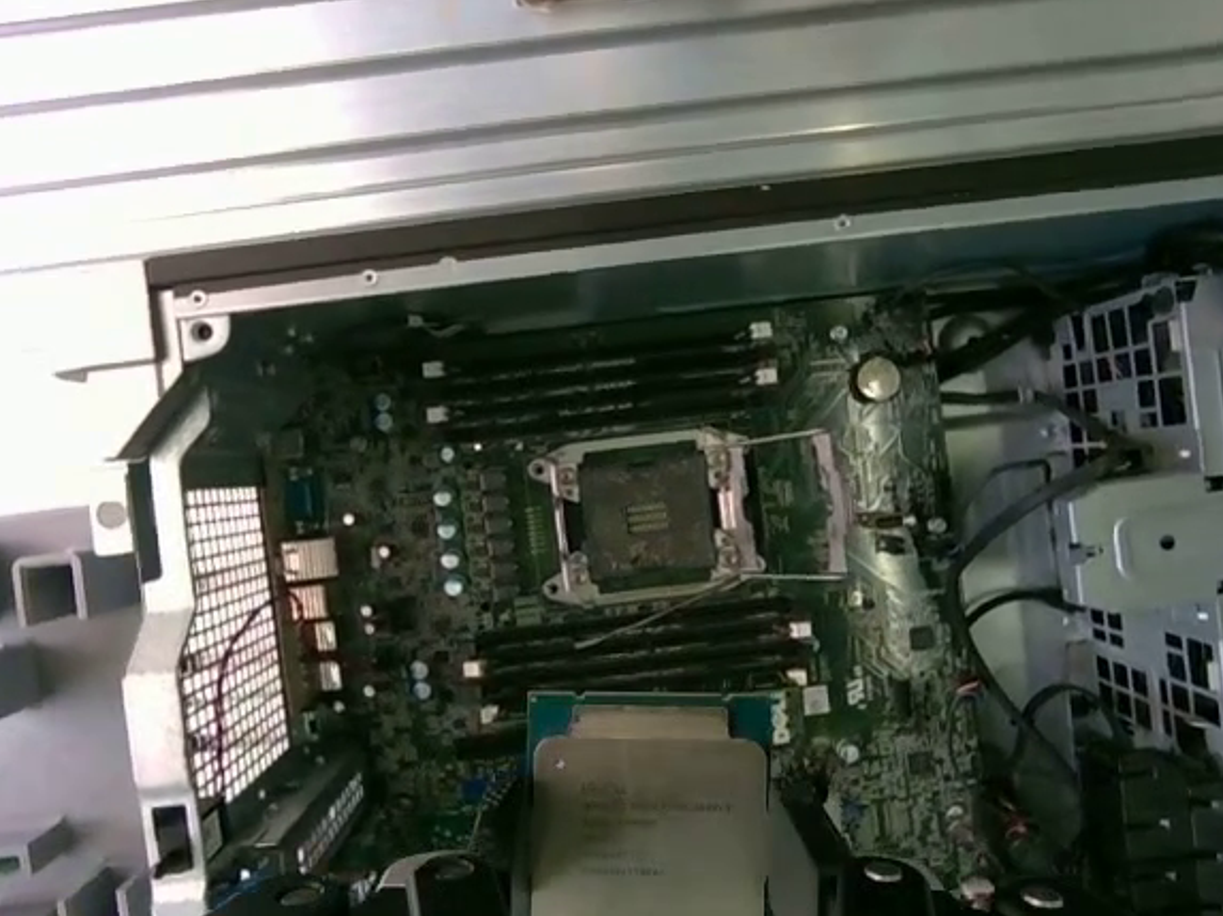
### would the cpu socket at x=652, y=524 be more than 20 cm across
no

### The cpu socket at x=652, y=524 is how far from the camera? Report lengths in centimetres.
approx. 39.2 cm

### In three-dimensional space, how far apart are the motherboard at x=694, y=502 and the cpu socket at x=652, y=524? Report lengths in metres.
approx. 0.022 m

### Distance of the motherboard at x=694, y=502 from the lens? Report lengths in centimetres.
approx. 39.2 cm

